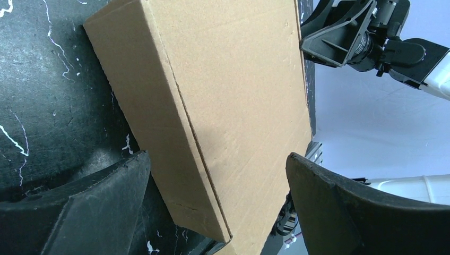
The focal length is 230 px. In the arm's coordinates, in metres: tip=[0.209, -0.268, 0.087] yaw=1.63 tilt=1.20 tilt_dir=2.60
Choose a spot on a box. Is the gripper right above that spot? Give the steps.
Box: pixel (200, 58)
Spot straight below the gripper: (204, 155)
Gap right in the picture ≈ -0.006 m
Gap up in the picture ≈ 0.063 m
Picture right, in the arm's axes = (cos(yaw), sin(yaw)) = (cos(1.63), sin(1.63)) = (-0.059, 0.998)
Picture up, in the arm's axes = (-sin(yaw), cos(yaw)) = (-0.998, -0.059)
Move = gap right × picture right + gap up × picture up = -0.006 × (-0.059, 0.998) + 0.063 × (-0.998, -0.059) = (-0.063, -0.010) m
New position = tip + move = (0.209, -0.268) + (-0.063, -0.010) = (0.146, -0.278) m
Length of the move = √((-0.063)² + (-0.010)²) = 0.064 m
Lined up (within 0.02 m)? 0.064 ≥ 0.02, so no
